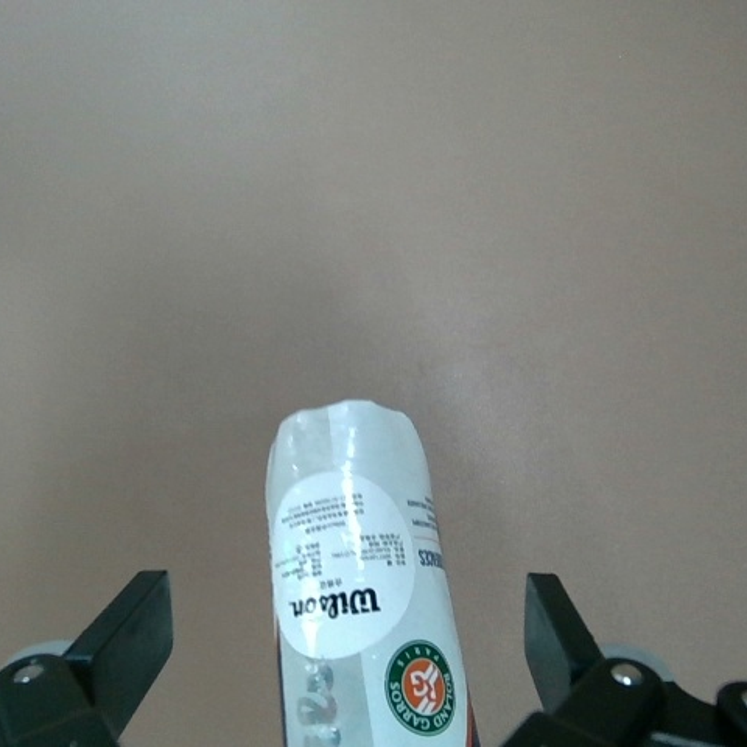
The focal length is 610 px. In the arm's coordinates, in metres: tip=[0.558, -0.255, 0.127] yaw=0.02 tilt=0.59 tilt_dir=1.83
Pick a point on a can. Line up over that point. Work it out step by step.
Can: pixel (358, 584)
Going straight down, the gripper lands at: (380, 626)
Error right in the image ≈ -0.008 m
Error up in the image ≈ 0.014 m
Image right, in the arm's axes = (cos(yaw), sin(yaw)) = (cos(0.02), sin(0.02)) = (1.000, 0.020)
Image up, in the arm's axes = (-sin(yaw), cos(yaw)) = (-0.020, 1.000)
Move = error right × image right + error up × image up = -0.008 × (1.000, 0.020) + 0.014 × (-0.020, 1.000) = (-0.008, 0.014) m
New position = tip + move = (0.558, -0.255) + (-0.008, 0.014) = (0.550, -0.241) m
Distance to move = √((-0.008)² + 0.014²) = 0.016 m
Lined up to begin with (within 0.02 m)? 0.016 < 0.02, so yes
